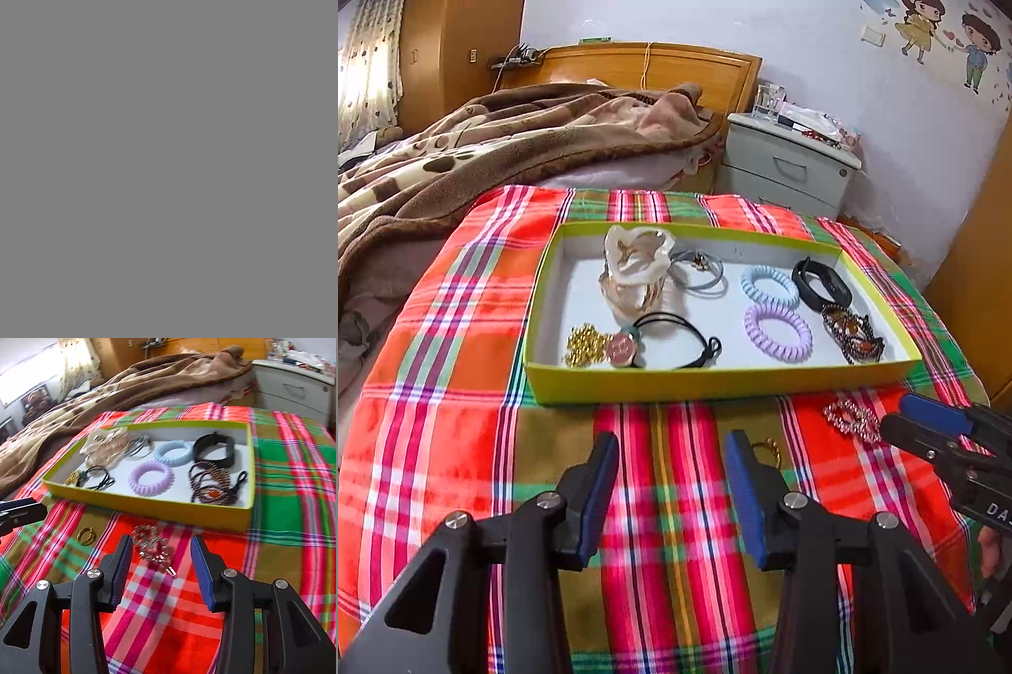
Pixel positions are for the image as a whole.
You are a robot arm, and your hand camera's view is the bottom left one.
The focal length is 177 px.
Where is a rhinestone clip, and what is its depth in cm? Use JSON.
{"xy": [154, 549], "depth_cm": 14.2}
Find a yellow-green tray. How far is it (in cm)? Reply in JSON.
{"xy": [150, 507], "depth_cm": 15.7}
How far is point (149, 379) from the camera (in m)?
0.915
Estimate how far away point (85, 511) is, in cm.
20.1
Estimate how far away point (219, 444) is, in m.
0.232
